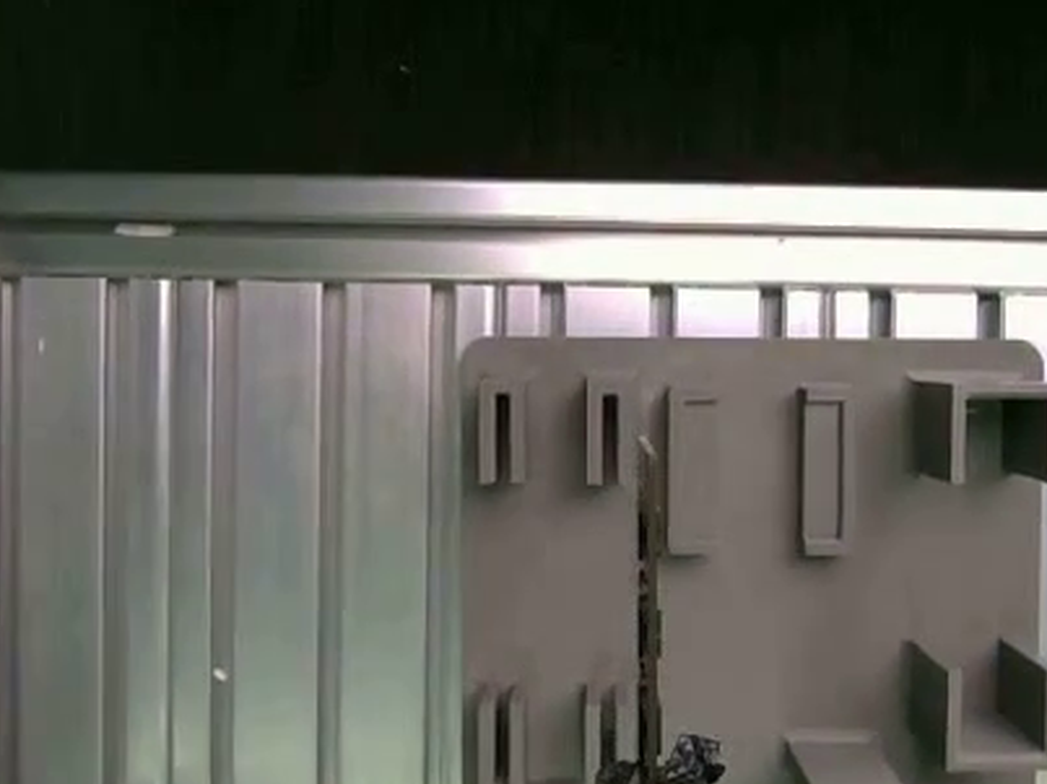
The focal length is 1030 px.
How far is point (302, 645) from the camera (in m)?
0.373
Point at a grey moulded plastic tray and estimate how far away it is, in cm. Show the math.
Position in the image: (850, 484)
Endpoints: (463, 621), (1035, 621)
Size in pixels = 1035 - 463 = 572 px
Actual size ~ 20.4 cm
Distance from the camera = focal length * actual size / size in pixels = 1030 * 20.4 / 572 = 36.7 cm
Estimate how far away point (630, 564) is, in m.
0.365
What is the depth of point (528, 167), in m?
1.124
